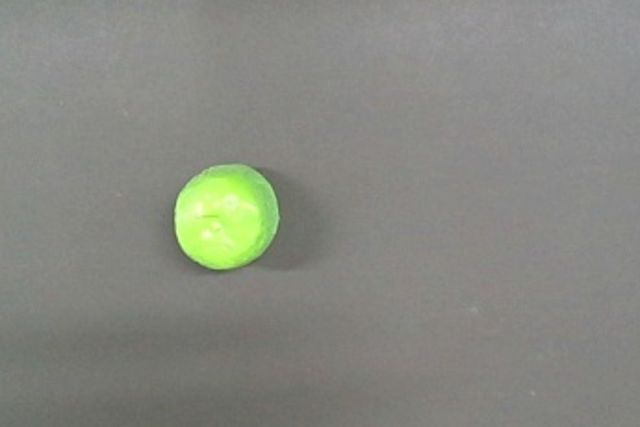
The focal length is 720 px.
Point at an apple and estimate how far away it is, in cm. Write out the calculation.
Position in the image: (227, 216)
Opposite edges: (173, 217), (279, 217)
Span in pixels = 279 − 173 = 106 px
True span ≈ 7.5 cm
Distance from the camera = focal length × true span ÷ span in pixels = 720 × 7.5 ÷ 106 = 50.9 cm
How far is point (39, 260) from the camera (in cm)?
56.3
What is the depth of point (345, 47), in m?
0.531
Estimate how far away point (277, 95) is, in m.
0.538
